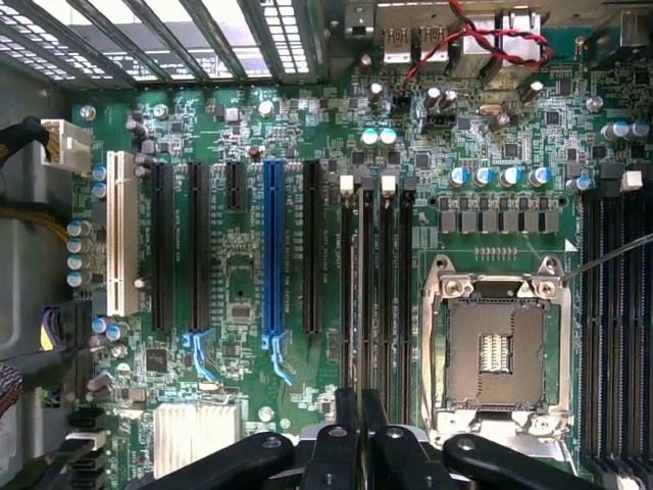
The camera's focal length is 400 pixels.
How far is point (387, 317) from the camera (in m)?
0.211
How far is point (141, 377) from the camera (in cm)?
22.3
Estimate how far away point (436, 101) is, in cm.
20.4
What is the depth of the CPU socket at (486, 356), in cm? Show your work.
Real size ≈ 7.7 cm
Edges: (422, 356), (570, 356)
Apparent size = 570 − 422 = 148 px
Depth = focal length × real size ÷ apparent size = 400 × 7.7 ÷ 148 = 20.8 cm
